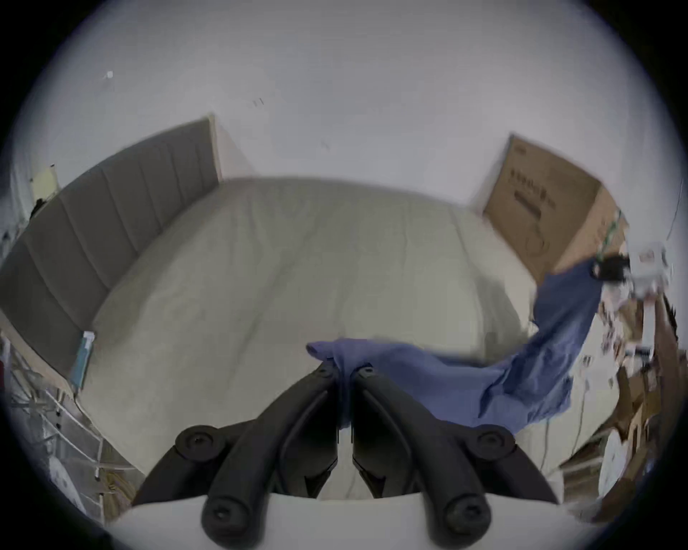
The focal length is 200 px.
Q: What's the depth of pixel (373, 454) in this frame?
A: The camera sees pixel (373, 454) at a depth of 2.7 in.
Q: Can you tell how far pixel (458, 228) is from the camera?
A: Pixel (458, 228) sits 29.3 in from the camera.
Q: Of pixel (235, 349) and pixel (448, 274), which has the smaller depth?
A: Of pixel (235, 349) and pixel (448, 274), the lower depth value goes to pixel (235, 349).
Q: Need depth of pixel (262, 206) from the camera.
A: The z-distance from the camera to pixel (262, 206) is 27.2 in.
